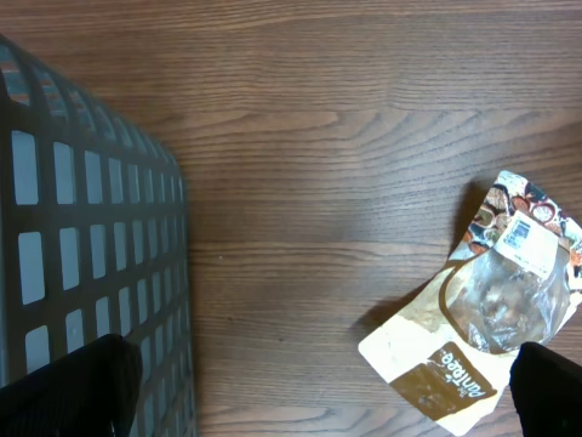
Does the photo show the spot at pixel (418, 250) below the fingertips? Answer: no
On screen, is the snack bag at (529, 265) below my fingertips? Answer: no
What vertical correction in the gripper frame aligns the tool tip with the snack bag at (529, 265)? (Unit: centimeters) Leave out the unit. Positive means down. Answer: +10.4
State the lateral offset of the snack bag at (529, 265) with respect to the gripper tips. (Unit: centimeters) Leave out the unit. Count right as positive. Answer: +17.2
